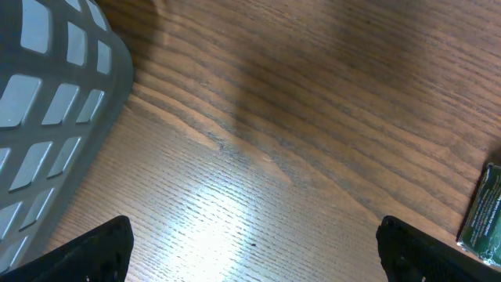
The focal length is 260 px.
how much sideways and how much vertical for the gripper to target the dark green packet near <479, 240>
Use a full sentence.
You point straight at the dark green packet near <479, 240> after moving 155 mm right and 64 mm down.

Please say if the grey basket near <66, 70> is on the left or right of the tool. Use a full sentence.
To reach the grey basket near <66, 70>, the hand has to go left.

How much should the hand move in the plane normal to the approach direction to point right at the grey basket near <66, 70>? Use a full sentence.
In the gripper frame, pointing the fingers straight at the grey basket near <66, 70> calls for a shift of 89 mm left and 49 mm up.

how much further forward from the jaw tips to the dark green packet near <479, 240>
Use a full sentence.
Depth-wise, along the approach, the dark green packet near <479, 240> lies in front of the fingers by 55 mm.

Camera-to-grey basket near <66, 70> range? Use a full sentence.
The distance from the camera to the grey basket near <66, 70> comes out to 121 mm.

